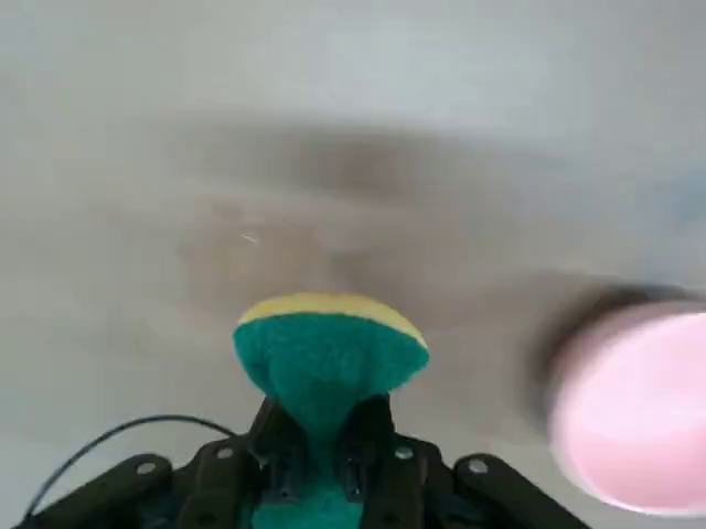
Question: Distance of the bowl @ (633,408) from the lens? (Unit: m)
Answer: 0.274 m.

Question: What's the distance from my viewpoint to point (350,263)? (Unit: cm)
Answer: 27.3 cm.

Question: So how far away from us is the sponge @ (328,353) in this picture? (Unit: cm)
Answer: 12.4 cm.

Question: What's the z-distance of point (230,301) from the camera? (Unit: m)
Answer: 0.288 m.

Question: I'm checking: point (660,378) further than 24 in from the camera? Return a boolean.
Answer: False

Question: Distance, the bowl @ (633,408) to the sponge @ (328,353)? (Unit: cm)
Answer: 25.0 cm.

